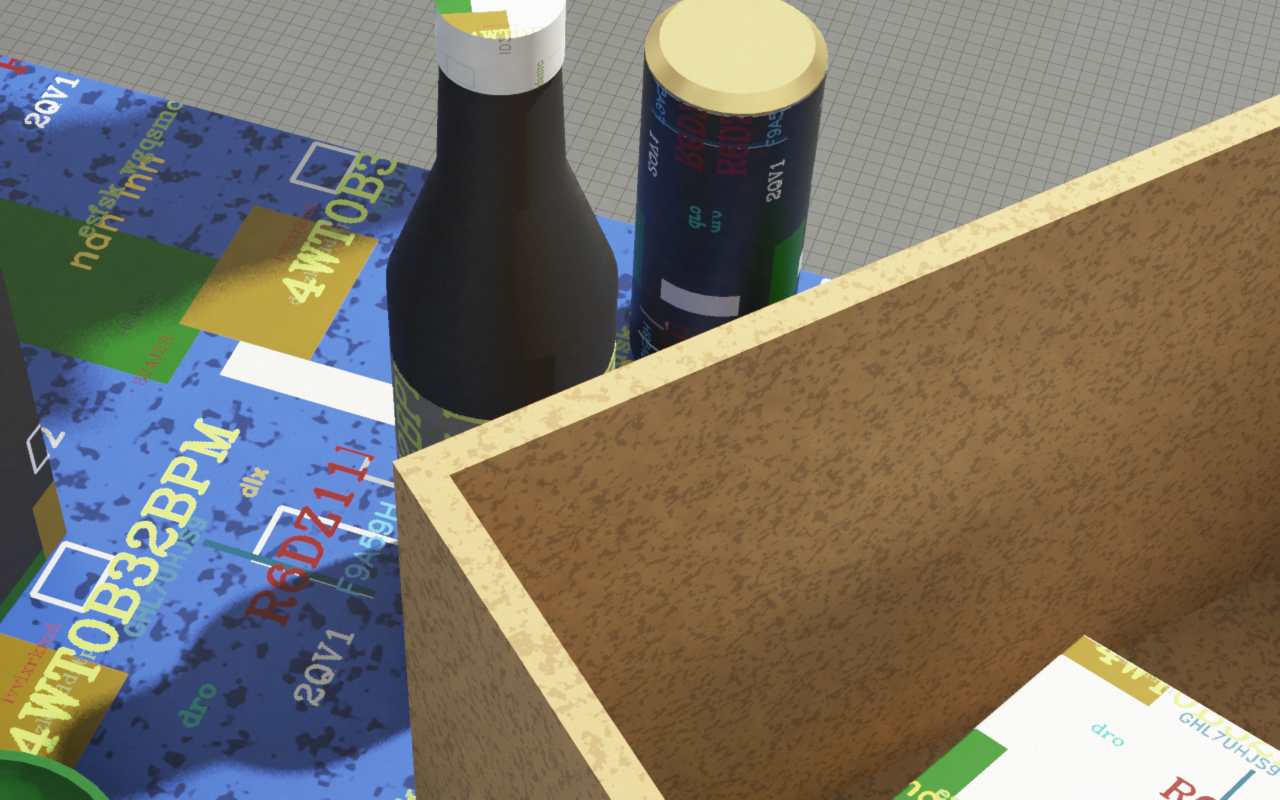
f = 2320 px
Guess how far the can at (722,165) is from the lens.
67.0cm

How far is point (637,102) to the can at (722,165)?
112.2cm

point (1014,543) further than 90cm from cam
no

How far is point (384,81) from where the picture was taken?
178.4cm

